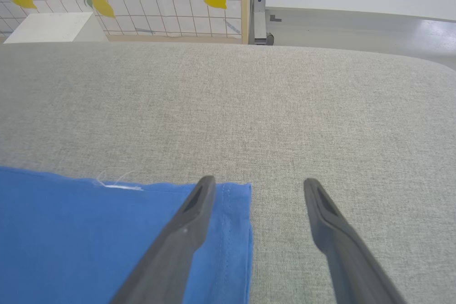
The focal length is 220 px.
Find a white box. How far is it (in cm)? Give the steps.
Location: (51, 27)
Opposite edges: (16, 28), (101, 26)
Size in the image = sqrt((101 - 16)^2 + (28 - 26)^2) = 85 px
Actual size ≈ 24.9 cm
Depth = focal length * actual size / size in the image = 220 * 24.9 / 85 = 64.4 cm
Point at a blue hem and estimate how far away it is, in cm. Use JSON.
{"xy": [228, 236], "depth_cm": 14.2}
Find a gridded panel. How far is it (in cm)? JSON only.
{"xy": [165, 16], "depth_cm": 67.7}
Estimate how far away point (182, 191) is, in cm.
15.7
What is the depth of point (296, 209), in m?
0.156
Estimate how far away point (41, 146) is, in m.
0.174
